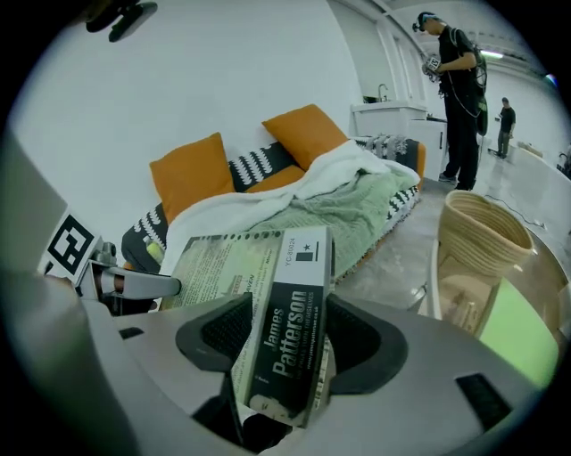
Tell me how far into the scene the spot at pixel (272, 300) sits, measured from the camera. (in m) 0.109 m
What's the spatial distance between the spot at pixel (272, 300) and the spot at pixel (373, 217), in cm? 38.9 cm
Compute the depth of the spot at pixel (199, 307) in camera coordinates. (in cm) 7.0 cm
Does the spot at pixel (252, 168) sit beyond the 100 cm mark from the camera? no
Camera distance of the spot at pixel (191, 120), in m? 0.489 m
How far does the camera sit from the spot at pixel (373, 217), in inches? 14.6 in
